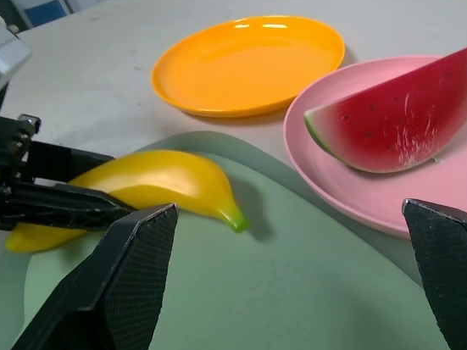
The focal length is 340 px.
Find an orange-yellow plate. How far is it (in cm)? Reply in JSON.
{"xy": [258, 57], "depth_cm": 39.6}
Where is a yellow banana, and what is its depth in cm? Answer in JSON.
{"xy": [145, 179], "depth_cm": 22.5}
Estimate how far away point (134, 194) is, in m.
0.224
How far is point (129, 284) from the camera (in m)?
0.068
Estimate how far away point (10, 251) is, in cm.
23.3
